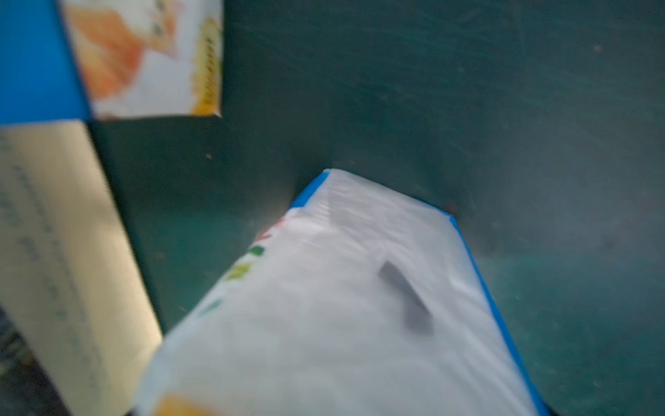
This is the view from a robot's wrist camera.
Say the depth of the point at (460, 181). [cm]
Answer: About 9.7 centimeters
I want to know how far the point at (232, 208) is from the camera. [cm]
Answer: About 11.9 centimeters
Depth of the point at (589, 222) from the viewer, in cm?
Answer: About 9.5 centimeters
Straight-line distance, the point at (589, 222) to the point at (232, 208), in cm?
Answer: About 15.8 centimeters
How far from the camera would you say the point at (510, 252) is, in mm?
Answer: About 104 millimeters
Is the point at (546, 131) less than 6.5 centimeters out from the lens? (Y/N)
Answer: N
